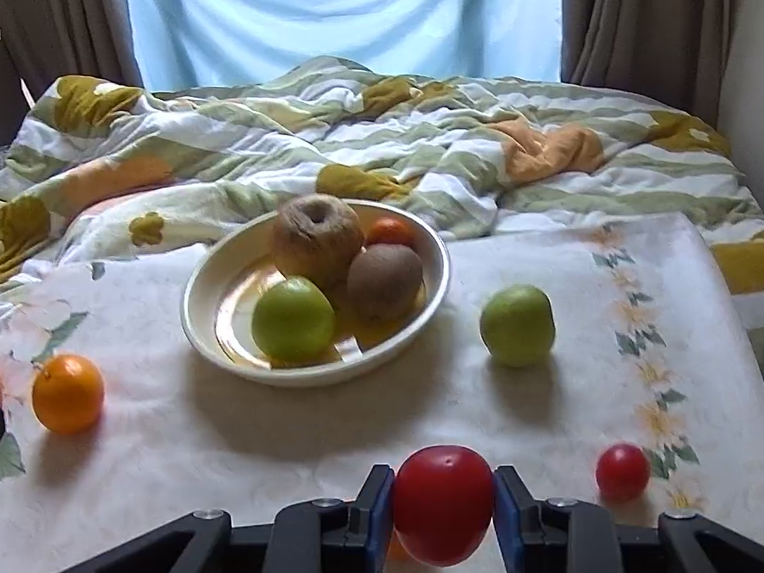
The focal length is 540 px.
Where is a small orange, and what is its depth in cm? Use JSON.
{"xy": [68, 390], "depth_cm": 29.1}
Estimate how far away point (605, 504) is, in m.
0.275
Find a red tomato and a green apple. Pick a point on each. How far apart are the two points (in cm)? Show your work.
Red tomato: pixel (442, 495), depth ≈ 12.3 cm
Green apple: pixel (518, 332), depth ≈ 32.2 cm
Gap across the image ≈ 6.5 cm
Depth gap = 32.2 - 12.3 = 19.9 cm
Straight-line distance = √(gap across the image² + depth gap²) = √(6.5² + 19.9²) = 20.9 cm
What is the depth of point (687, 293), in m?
0.383
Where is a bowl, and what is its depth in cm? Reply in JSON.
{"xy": [224, 285], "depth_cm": 39.6}
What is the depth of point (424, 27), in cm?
132.2
